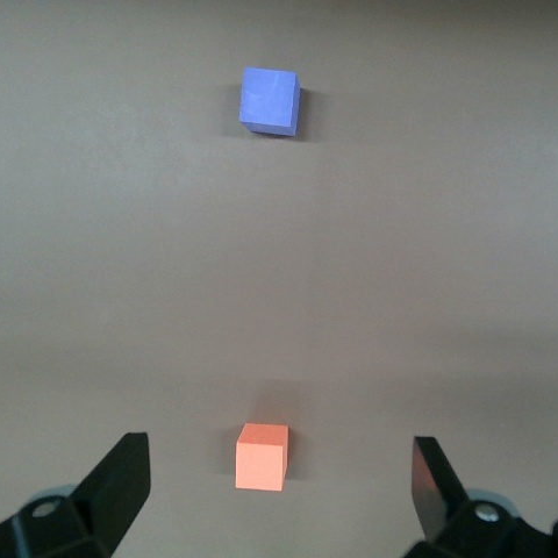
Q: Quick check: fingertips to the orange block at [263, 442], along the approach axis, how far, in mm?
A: 399 mm
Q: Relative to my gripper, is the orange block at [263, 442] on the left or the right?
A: left
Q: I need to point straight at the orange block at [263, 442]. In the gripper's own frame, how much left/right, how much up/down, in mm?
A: left 52 mm, then down 197 mm
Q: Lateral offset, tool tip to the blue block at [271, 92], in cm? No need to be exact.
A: left 3 cm
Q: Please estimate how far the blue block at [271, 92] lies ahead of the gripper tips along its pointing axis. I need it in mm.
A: 373 mm
